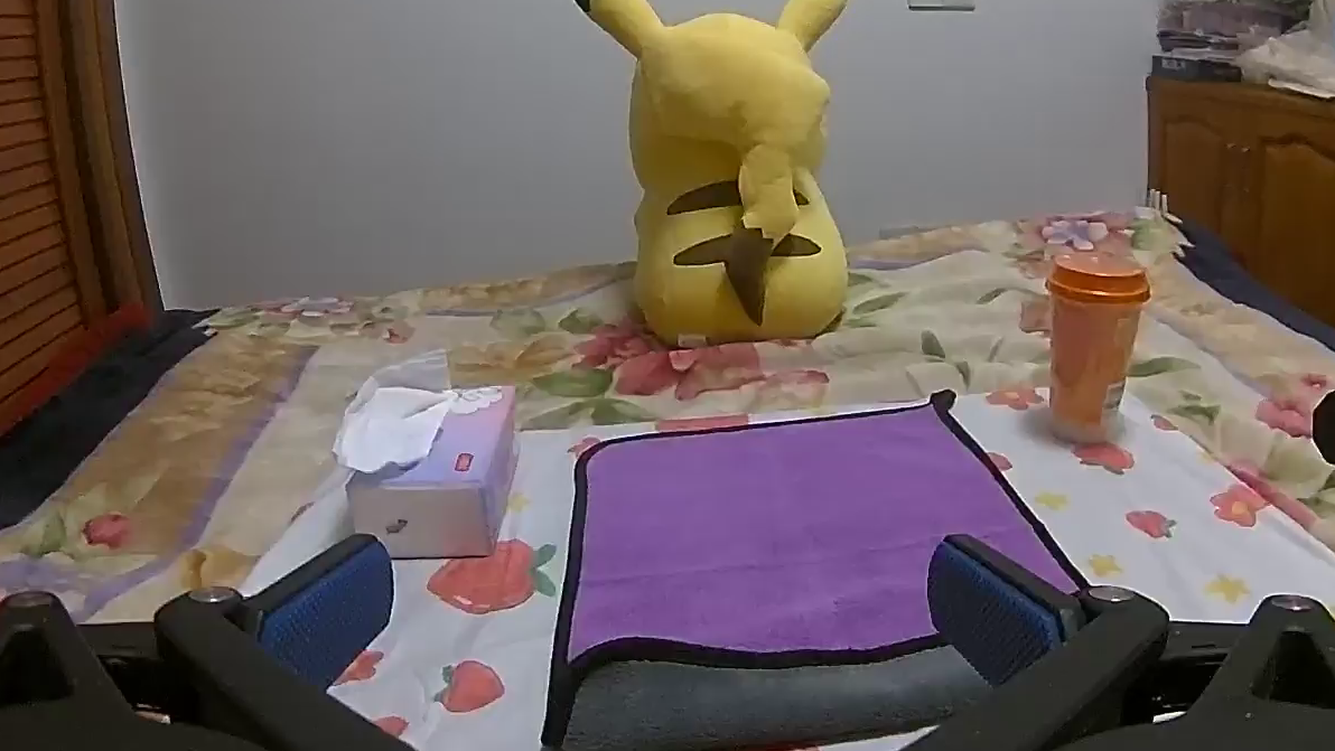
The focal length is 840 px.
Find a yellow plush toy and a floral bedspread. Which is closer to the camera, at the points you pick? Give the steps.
Yellow plush toy: at (743, 254), depth ≈ 83.6 cm
Floral bedspread: at (207, 471), depth ≈ 63.8 cm
Comparison: 63.8 < 83.6
Closer: floral bedspread
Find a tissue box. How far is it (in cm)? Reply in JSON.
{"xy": [444, 506], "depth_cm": 49.9}
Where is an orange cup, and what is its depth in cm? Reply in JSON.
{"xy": [1097, 294], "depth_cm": 54.6}
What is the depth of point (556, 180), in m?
1.855
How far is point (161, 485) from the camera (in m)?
0.609
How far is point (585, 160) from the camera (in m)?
1.844
